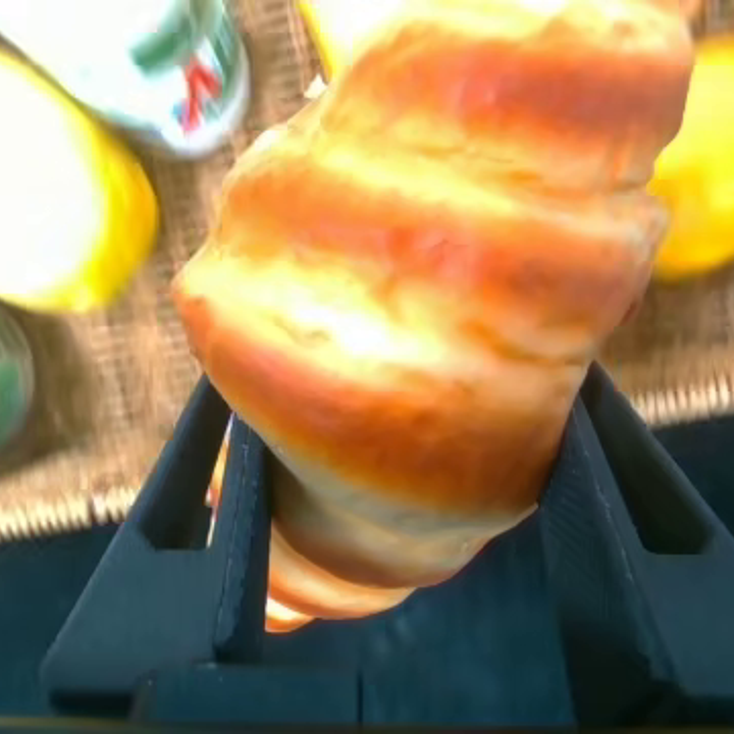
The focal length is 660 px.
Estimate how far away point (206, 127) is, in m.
0.209
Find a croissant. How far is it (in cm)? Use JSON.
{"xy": [414, 278], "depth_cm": 8.0}
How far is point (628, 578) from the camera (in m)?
0.074
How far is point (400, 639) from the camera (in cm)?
26.0
